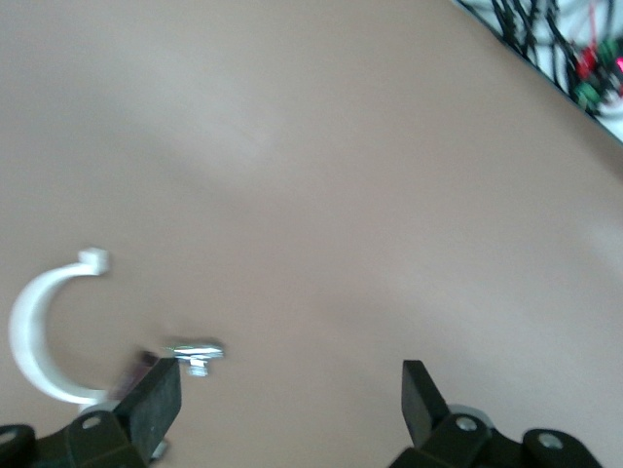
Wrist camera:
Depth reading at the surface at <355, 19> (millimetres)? about 437 millimetres
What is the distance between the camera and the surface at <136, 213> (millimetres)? about 450 millimetres
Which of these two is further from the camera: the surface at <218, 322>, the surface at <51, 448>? the surface at <218, 322>
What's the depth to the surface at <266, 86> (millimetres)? about 441 millimetres
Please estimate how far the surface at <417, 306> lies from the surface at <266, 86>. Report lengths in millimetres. about 316 millimetres
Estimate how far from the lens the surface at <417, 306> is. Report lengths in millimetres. about 453 millimetres
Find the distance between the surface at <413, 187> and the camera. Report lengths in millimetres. about 446 millimetres
